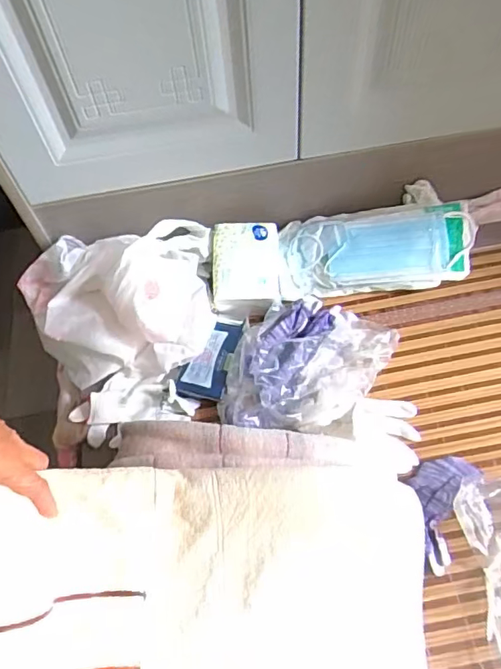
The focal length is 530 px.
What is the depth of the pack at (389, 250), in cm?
80.4
